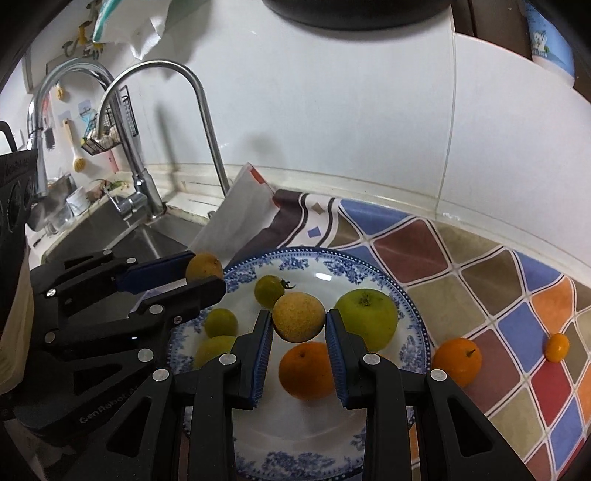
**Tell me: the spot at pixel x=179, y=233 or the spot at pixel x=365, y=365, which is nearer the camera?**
spot at pixel x=365, y=365

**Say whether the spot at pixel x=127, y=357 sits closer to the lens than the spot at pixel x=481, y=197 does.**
Yes.

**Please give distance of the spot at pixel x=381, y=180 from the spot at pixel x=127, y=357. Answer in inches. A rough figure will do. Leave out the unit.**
11

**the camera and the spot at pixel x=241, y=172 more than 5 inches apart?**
Yes.

